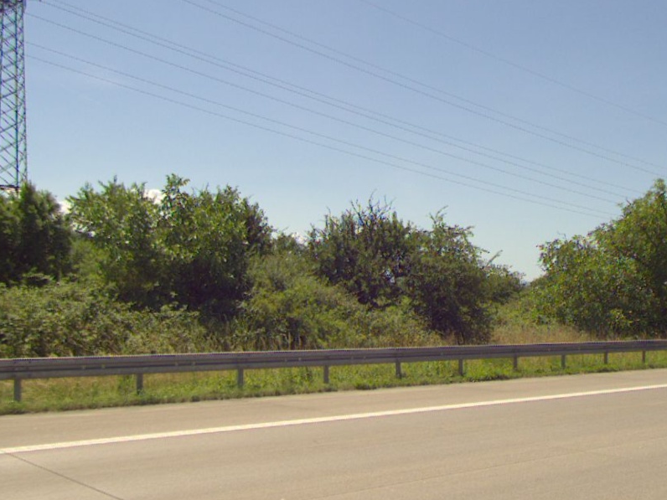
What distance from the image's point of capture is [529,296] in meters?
50.0

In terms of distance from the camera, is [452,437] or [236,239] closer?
[452,437]

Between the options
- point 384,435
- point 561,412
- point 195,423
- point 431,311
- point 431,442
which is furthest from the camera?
point 431,311

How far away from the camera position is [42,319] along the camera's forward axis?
2100cm

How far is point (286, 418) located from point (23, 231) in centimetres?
2508

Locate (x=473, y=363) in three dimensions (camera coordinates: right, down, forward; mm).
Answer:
(3805, 2978, 22514)

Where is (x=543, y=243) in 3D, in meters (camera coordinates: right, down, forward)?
(11.06, -0.30, 43.79)

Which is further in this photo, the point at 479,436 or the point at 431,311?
the point at 431,311

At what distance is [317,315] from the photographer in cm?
2555

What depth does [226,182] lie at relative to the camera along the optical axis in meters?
27.5

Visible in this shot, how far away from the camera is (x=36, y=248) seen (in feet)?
107

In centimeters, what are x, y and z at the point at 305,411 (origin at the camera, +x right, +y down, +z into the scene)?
(-41, 227, 1196)

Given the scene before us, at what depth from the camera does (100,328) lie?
21.9 m

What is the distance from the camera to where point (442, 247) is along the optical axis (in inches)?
1316

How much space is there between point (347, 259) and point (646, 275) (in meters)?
15.4

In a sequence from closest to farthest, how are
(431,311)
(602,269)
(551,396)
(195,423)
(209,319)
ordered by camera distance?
1. (195,423)
2. (551,396)
3. (209,319)
4. (431,311)
5. (602,269)

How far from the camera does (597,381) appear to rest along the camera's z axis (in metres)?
17.4

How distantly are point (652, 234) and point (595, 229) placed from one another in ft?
16.8

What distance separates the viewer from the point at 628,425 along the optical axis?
1063cm

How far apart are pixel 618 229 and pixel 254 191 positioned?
19.6 m

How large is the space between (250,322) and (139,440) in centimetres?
1529

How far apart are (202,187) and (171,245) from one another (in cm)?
496

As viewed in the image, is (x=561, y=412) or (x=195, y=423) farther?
(x=561, y=412)
